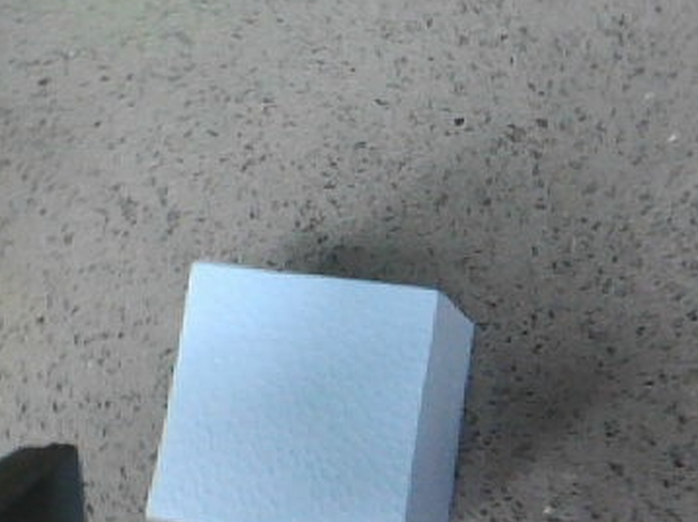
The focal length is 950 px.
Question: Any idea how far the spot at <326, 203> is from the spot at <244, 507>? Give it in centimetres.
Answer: Approximately 10.6 centimetres.

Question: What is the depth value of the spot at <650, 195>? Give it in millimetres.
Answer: Approximately 263 millimetres.

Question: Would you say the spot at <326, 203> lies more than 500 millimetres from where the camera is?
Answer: No.

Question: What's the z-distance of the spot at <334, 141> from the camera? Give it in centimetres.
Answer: Approximately 29.2 centimetres.

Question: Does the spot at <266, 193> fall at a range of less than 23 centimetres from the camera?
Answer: No.

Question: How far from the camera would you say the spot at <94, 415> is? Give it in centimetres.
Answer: Approximately 29.4 centimetres.

